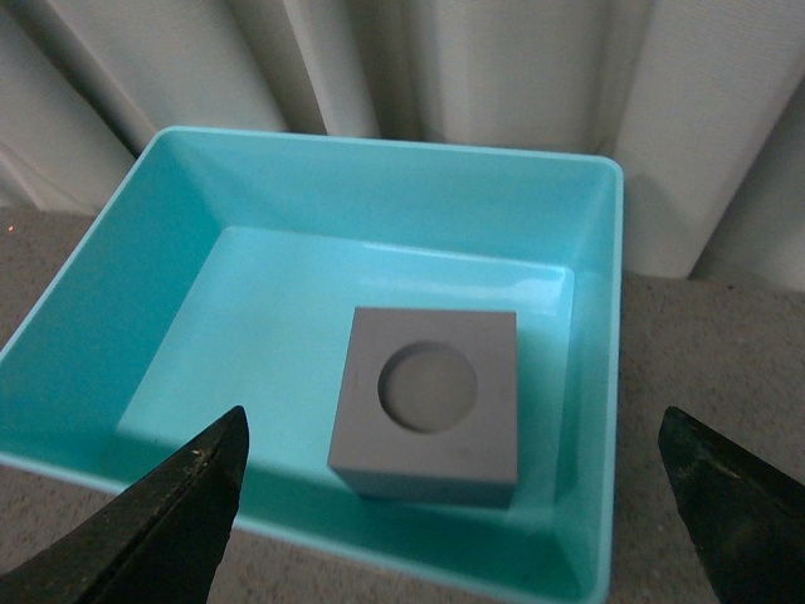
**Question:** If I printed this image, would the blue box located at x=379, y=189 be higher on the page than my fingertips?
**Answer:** Yes.

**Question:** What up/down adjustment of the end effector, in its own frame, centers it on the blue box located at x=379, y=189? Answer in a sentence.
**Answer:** Move 36 millimetres down.

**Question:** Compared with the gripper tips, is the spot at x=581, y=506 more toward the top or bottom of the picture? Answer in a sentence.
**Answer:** The spot at x=581, y=506 is closer to the bottom edge than the gripper tips.

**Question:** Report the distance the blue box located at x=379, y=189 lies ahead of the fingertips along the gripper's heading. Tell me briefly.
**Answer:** Something like 277 millimetres.

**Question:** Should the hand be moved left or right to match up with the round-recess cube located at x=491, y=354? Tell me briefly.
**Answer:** Right, as far as I can tell.

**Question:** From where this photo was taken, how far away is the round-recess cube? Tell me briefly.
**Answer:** About 261 millimetres.

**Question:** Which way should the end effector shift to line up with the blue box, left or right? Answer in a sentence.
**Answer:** I'd say left.

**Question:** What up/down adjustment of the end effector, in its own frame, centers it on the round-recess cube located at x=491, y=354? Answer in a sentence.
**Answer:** You'd move 82 millimetres down.

